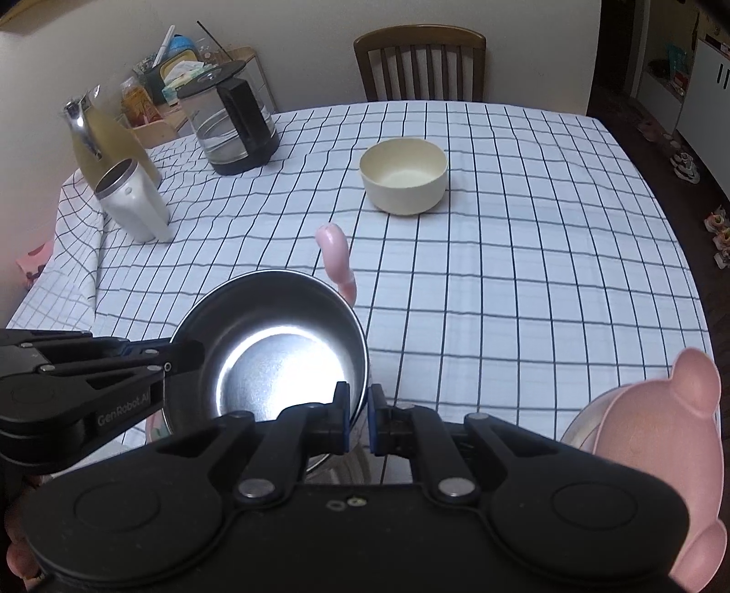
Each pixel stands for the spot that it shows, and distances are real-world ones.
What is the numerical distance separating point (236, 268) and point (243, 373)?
25.7 centimetres

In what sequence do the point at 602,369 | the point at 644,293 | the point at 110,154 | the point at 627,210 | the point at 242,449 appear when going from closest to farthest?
1. the point at 242,449
2. the point at 602,369
3. the point at 644,293
4. the point at 627,210
5. the point at 110,154

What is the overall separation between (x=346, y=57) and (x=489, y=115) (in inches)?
31.65

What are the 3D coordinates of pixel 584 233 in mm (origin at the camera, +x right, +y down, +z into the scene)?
(289, -99, 358)

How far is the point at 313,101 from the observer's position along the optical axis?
119.1cm

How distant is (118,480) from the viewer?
4.8cm

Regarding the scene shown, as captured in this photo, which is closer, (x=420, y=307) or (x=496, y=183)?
(x=420, y=307)

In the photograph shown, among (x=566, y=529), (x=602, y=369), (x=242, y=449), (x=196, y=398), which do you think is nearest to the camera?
(x=566, y=529)

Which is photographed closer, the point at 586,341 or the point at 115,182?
the point at 586,341

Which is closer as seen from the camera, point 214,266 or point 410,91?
point 214,266

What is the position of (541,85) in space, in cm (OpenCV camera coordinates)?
(69.1, -85.3, 94.2)

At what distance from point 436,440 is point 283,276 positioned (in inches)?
5.39

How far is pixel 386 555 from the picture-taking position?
41 millimetres

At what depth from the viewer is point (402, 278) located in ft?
1.217

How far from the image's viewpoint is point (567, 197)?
392 millimetres

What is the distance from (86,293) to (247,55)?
1.071 metres

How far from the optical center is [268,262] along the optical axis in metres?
0.417

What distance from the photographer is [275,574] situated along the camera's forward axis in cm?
3.6

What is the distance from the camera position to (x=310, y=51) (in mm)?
986

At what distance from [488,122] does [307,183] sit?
338 mm

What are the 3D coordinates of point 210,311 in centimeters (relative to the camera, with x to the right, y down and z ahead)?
(-8.9, 0.0, 19.0)

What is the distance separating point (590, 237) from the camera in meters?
0.354

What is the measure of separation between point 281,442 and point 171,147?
2.857 ft
